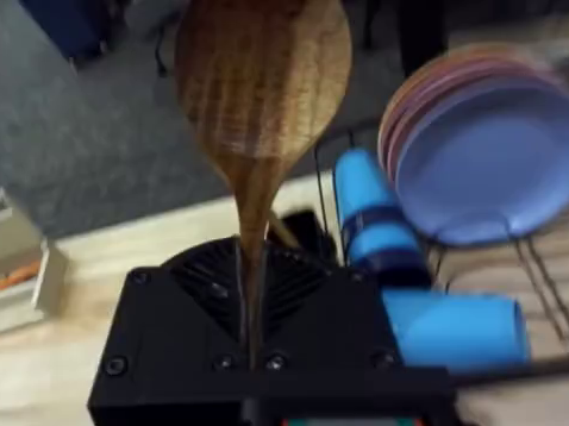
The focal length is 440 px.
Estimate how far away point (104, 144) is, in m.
2.56
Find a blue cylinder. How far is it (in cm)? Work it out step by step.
Position in the image: (461, 333)
Edge pixels: (453, 371), (458, 295)
Apparent size = √((458 − 453)² + (371 − 295)²) = 76 px
Physical size ≈ 6.1 cm
Depth = focal length × physical size ÷ apparent size = 440 × 6.1 ÷ 76 = 35.3 cm
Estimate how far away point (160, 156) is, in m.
2.29
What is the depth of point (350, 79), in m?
2.09
